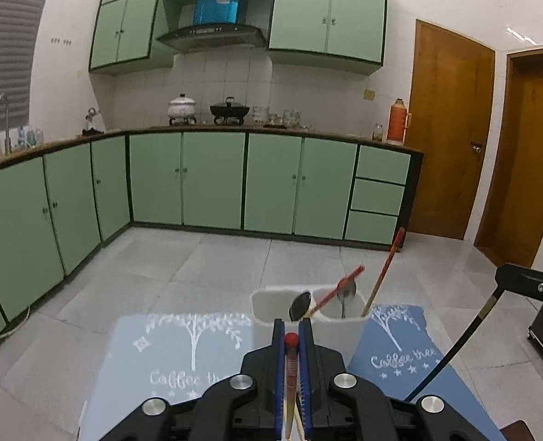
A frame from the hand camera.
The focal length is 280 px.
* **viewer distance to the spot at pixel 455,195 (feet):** 7.6
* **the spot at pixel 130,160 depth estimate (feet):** 6.4
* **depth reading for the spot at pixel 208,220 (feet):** 6.8
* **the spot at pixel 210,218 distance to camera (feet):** 6.7
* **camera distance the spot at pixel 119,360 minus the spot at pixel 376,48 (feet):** -4.1
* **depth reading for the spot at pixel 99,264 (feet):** 5.1
